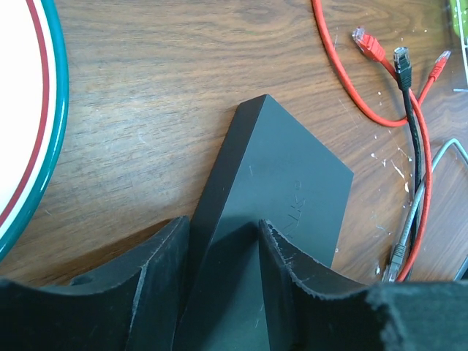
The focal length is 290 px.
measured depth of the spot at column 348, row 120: 25.5 centimeters
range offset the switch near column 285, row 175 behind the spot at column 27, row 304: 12.8 centimeters
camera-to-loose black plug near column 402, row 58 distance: 27.4 centimeters
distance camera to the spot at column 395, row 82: 31.8 centimeters
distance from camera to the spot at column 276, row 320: 7.9 centimeters
